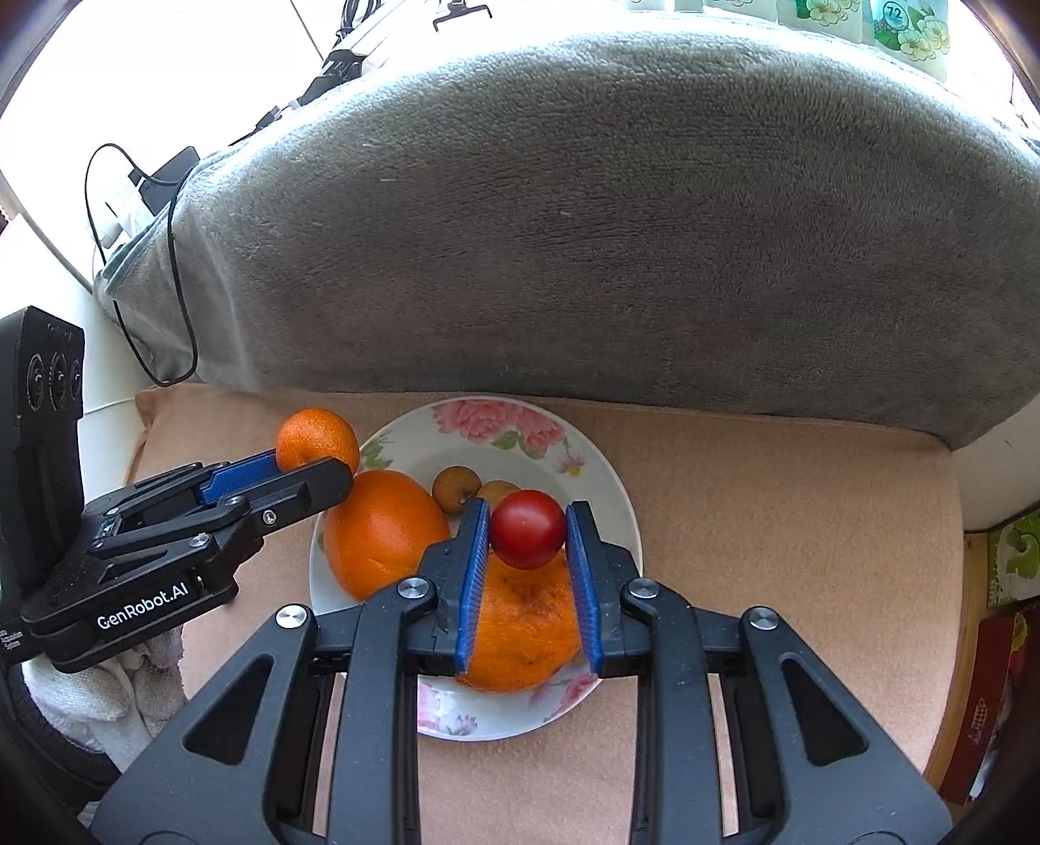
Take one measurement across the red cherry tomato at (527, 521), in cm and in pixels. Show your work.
Real size ~ 2.4 cm
Endpoints: (527, 490), (527, 569)
Size in pixels = 569 - 490 = 79 px
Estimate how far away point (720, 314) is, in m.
0.13
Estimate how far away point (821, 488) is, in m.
0.17
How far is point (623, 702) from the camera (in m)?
0.15
